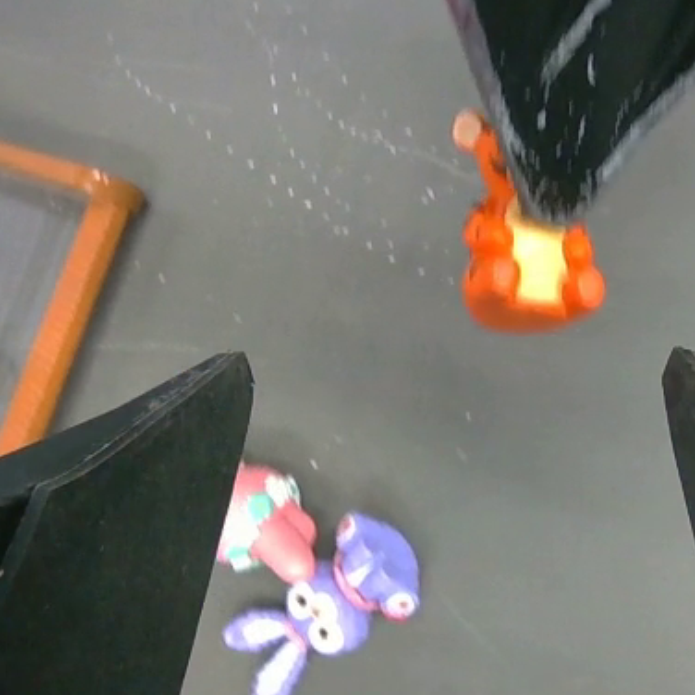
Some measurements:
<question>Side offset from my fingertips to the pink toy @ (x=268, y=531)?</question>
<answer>left 0.071 metres</answer>
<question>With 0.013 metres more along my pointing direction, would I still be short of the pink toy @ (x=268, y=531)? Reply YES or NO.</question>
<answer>YES</answer>
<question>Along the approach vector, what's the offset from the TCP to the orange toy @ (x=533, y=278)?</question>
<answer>around 0.014 metres</answer>
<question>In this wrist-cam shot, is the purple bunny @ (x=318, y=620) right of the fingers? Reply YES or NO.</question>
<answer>NO</answer>
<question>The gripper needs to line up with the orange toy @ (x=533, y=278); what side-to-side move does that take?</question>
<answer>right 0.016 metres</answer>
